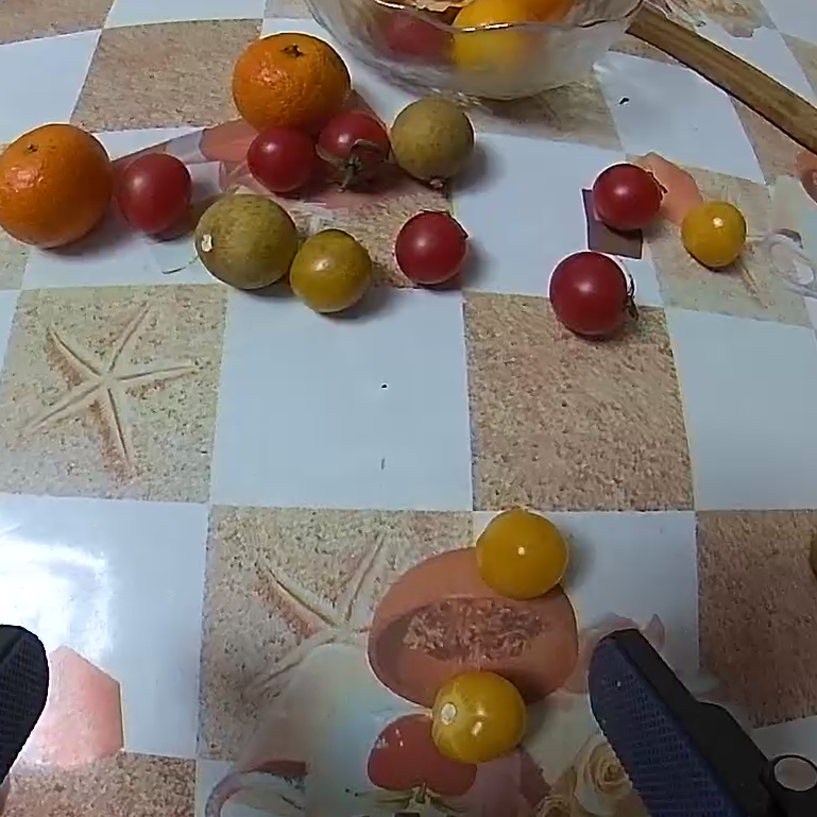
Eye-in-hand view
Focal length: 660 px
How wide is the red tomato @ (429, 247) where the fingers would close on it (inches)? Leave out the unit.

0.8

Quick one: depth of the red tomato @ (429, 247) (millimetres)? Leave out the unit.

169

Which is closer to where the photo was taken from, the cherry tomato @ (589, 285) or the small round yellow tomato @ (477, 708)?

small round yellow tomato

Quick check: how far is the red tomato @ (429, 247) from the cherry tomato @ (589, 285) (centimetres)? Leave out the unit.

4.4

